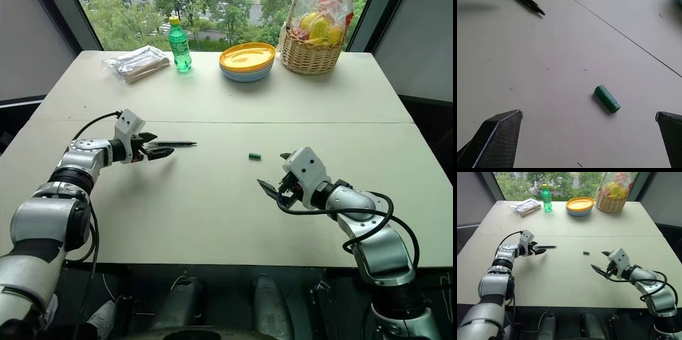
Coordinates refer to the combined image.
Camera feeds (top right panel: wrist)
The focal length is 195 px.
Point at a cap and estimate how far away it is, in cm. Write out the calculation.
Position in the image: (606, 98)
Endpoints: (596, 87), (617, 110)
Span in the image = sqrt((617 - 596)**2 + (110 - 87)**2) = 31 px
Physical span ~ 3.3 cm
Distance from the camera = focal length * physical span / span in the image = 195 * 3.3 / 31 = 20.8 cm
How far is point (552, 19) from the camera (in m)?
0.285
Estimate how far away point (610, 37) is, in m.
0.285
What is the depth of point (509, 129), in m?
0.084
